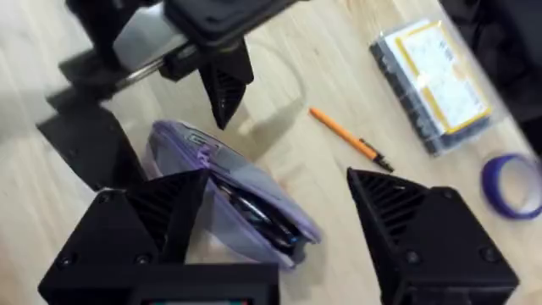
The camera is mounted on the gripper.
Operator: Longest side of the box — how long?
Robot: 0.188 m
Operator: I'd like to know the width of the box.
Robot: 0.115 m
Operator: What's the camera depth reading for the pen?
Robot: 0.434 m
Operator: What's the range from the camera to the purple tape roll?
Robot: 0.466 m
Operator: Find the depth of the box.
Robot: 0.450 m
